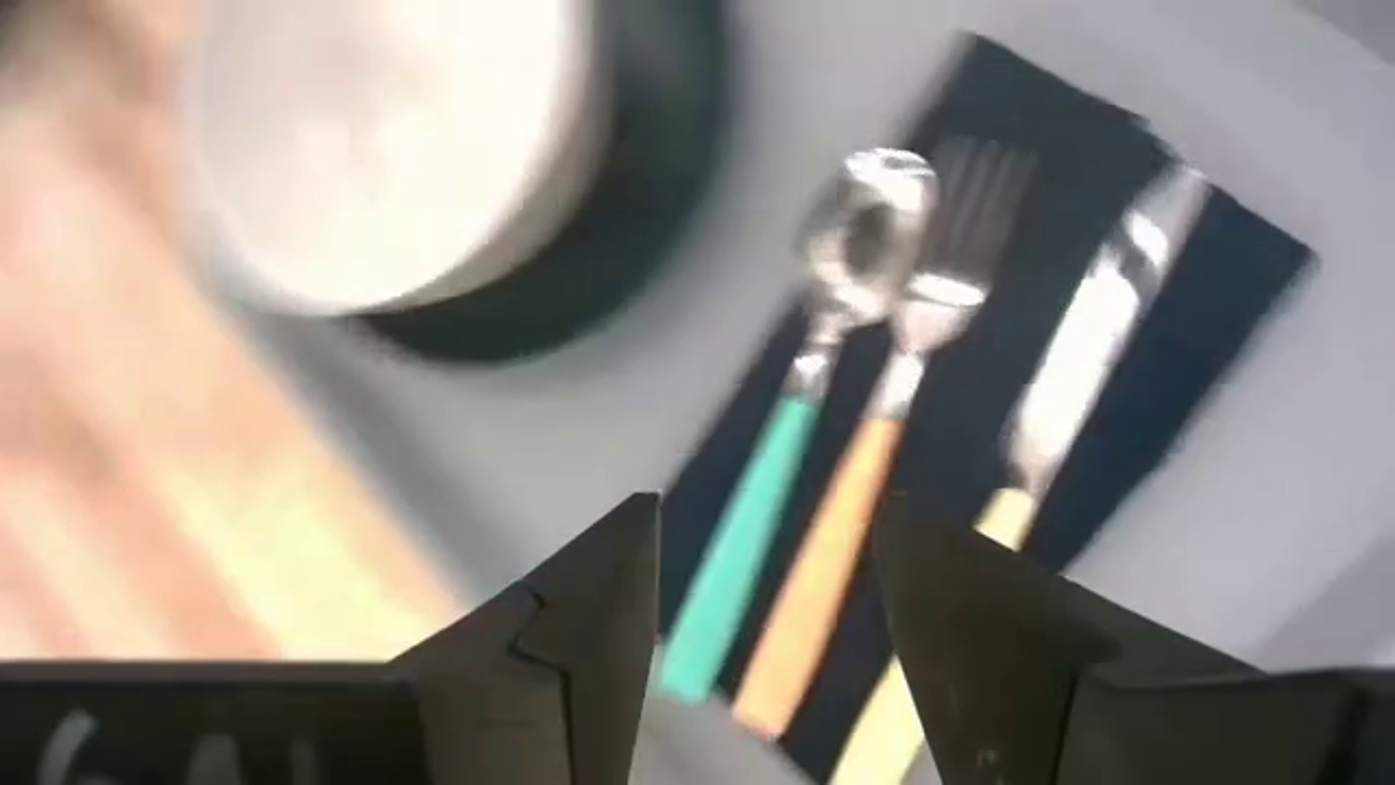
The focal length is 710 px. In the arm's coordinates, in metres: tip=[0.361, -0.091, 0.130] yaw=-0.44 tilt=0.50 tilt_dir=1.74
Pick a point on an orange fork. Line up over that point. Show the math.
Orange fork: at (886, 437)
Spot straight below the gripper: (848, 474)
Gap right in the picture ~ 0.012 m
Gap up in the picture ~ 0.012 m
Picture right, in the arm's axes = (cos(yaw), sin(yaw)) = (cos(-0.44), sin(-0.44)) = (0.905, -0.426)
Picture up, in the arm's axes = (-sin(yaw), cos(yaw)) = (0.426, 0.905)
Move = gap right * picture right + gap up * picture up = 0.012 * (0.905, -0.426) + 0.012 * (0.426, 0.905) = (0.016, 0.006) m
Target = tip + move = (0.361, -0.091) + (0.016, 0.006) = (0.377, -0.085) m
Length of the move = sqrt(0.016**2 + 0.006**2) = 0.017 m
Lined up before the move (within 0.02 m)? 0.017 < 0.02, so yes
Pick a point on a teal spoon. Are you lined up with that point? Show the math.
Teal spoon: at (796, 404)
Spot straight below the gripper: (848, 474)
Gap right in the picture ~ -0.017 m
Gap up in the picture ~ 0.023 m
Picture right, in the arm's axes = (cos(yaw), sin(yaw)) = (cos(-0.44), sin(-0.44)) = (0.905, -0.426)
Picture up, in the arm's axes = (-sin(yaw), cos(yaw)) = (0.426, 0.905)
Move = gap right * picture right + gap up * picture up = -0.017 * (0.905, -0.426) + 0.023 * (0.426, 0.905) = (-0.006, 0.028) m
Target = tip + move = (0.361, -0.091) + (-0.006, 0.028) = (0.355, -0.063) m
Length of the move = sqrt((-0.006)**2 + 0.028**2) = 0.029 m
Lined up (within 0.02 m)? 0.029 >= 0.02, so no
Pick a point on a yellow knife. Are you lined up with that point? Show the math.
Yellow knife: at (1047, 437)
Spot straight below the gripper: (848, 474)
Gap right in the picture ~ 0.058 m
Gap up in the picture ~ 0.013 m
Picture right, in the arm's axes = (cos(yaw), sin(yaw)) = (cos(-0.44), sin(-0.44)) = (0.905, -0.426)
Picture up, in the arm's axes = (-sin(yaw), cos(yaw)) = (0.426, 0.905)
Move = gap right * picture right + gap up * picture up = 0.058 * (0.905, -0.426) + 0.013 * (0.426, 0.905) = (0.058, -0.013) m
Target = tip + move = (0.361, -0.091) + (0.058, -0.013) = (0.419, -0.104) m
Length of the move = sqrt(0.058**2 + (-0.013)**2) = 0.059 m
Lined up (within 0.02 m)? 0.059 >= 0.02, so no
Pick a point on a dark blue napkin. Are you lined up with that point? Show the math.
Dark blue napkin: at (1232, 295)
Spot straight below the gripper: (848, 474)
Gap right in the picture ~ 0.108 m
Gap up in the picture ~ 0.053 m
Picture right, in the arm's axes = (cos(yaw), sin(yaw)) = (cos(-0.44), sin(-0.44)) = (0.905, -0.426)
Picture up, in the arm's axes = (-sin(yaw), cos(yaw)) = (0.426, 0.905)
Move = gap right * picture right + gap up * picture up = 0.108 * (0.905, -0.426) + 0.053 * (0.426, 0.905) = (0.120, 0.002) m
Target = tip + move = (0.361, -0.091) + (0.120, 0.002) = (0.481, -0.089) m
Length of the move = sqrt(0.120**2 + 0.002**2) = 0.120 m
Lined up (within 0.02 m)? 0.120 >= 0.02, so no
